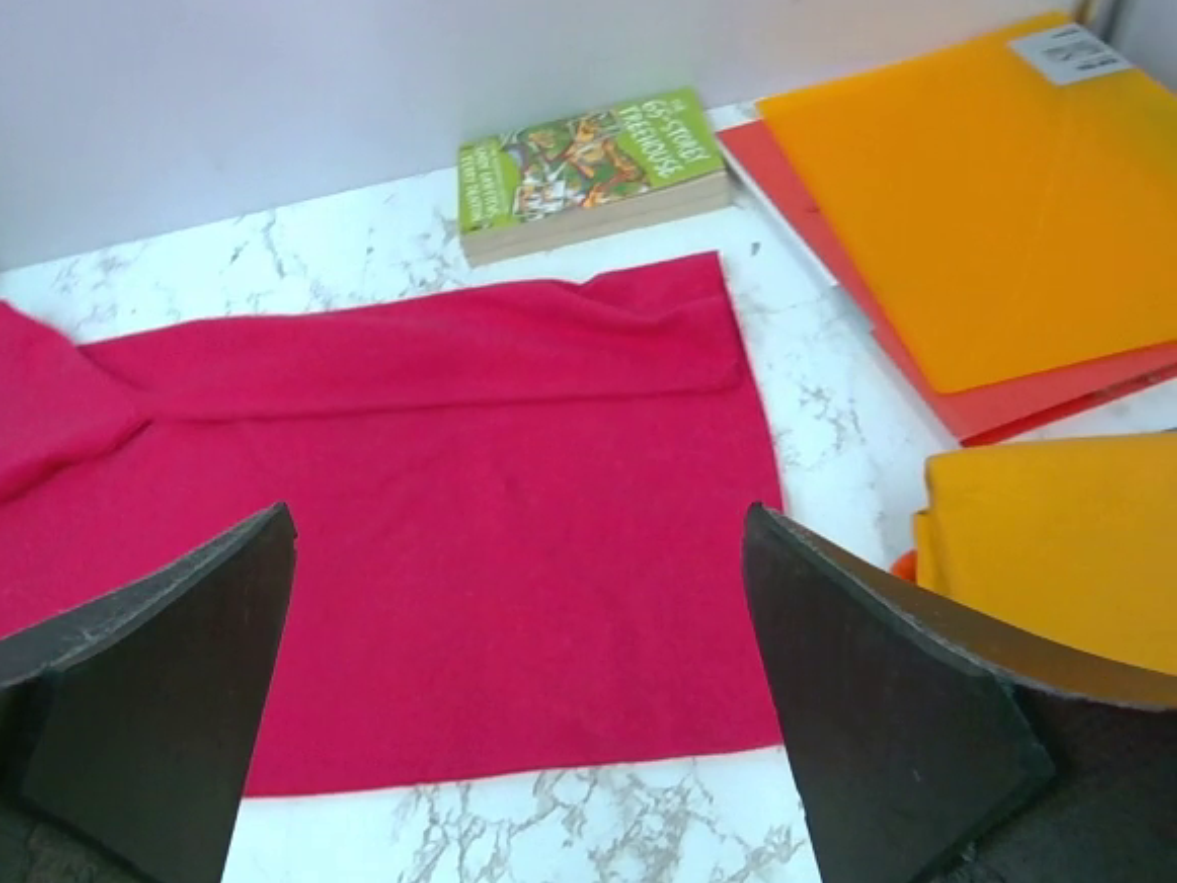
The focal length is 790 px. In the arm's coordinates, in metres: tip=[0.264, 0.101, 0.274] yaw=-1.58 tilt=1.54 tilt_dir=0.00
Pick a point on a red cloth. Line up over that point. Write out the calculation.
Red cloth: pixel (517, 468)
Going straight down, the gripper lands at: (670, 821)
Error right in the image ≈ -0.067 m
Error up in the image ≈ 0.197 m
Image right, in the arm's axes = (cos(yaw), sin(yaw)) = (cos(-1.58), sin(-1.58)) = (-0.009, -1.000)
Image up, in the arm's axes = (-sin(yaw), cos(yaw)) = (1.000, -0.009)
Move = error right × image right + error up × image up = -0.067 × (-0.009, -1.000) + 0.197 × (1.000, -0.009) = (0.198, 0.065) m
Target = tip + move = (0.264, 0.101) + (0.198, 0.065) = (0.462, 0.166) m
Distance to move = √(0.198² + 0.065²) = 0.208 m
Already lined up (within 0.02 m)? 0.208 ≥ 0.02, so no
